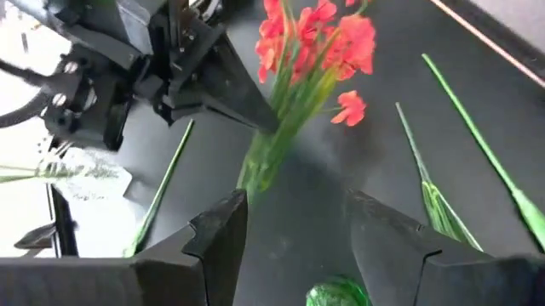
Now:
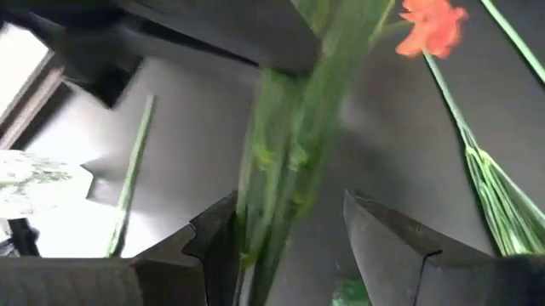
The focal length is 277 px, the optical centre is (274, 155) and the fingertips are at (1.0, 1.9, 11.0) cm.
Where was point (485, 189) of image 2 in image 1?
[433, 213]
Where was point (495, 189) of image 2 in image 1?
[439, 214]
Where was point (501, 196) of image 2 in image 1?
[443, 219]
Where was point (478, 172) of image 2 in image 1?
[429, 199]
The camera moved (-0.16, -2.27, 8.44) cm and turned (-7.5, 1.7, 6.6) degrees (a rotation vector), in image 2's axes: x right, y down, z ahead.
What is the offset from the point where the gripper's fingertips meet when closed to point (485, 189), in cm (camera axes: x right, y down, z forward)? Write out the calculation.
In image 1: (433, 213)
Lens distortion: small
Without the rotation = (433, 213) rotated by (7.5, -1.7, -6.6) degrees = (423, 158)
Disparity in x = 423 − 485 = -62 px
Pixels from centre = 423 − 274 = 149 px
Depth = (focal length × move right − pixels from centre × move ahead) ÷ disparity = (277 × (-0.16) − 149 × 8.44) ÷ (-62) = (-44.32 − 1257.56) ÷ (-62) = -1301.88 ÷ (-62) = 21.0 cm
Right of the camera ≈ 16.3 cm
Down from the camera ≈ 2.7 cm
Offset = (right, down, depth) − fingertips = (16.3, 2.7, 21.0) − (1.0, 1.9, 11.0) = (15.3, 0.8, 10.0) cm
Would closing now pinch that exact spot? no
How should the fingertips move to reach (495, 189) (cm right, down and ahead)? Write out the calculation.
In image 1: (439, 214)
Lens distortion: small
Without the rotation = (439, 214) rotated by (7.5, -1.7, -6.6) degrees = (429, 158)
Disparity in x = 429 − 495 = -66 px
Pixels from centre = 429 − 274 = 155 px
Depth = (focal length × move right − pixels from centre × move ahead) ÷ disparity = (277 × (-0.16) − 155 × 8.44) ÷ (-66) = (-44.32 − 1308.2) ÷ (-66) = -1352.52 ÷ (-66) = 20.5 cm
Right of the camera ≈ 16.6 cm
Down from the camera ≈ 2.6 cm
Offset = (right, down, depth) − fingertips = (16.6, 2.6, 20.5) − (1.0, 1.9, 11.0) = (15.6, 0.7, 9.5) cm
Would closing now pinch that exact spot? no
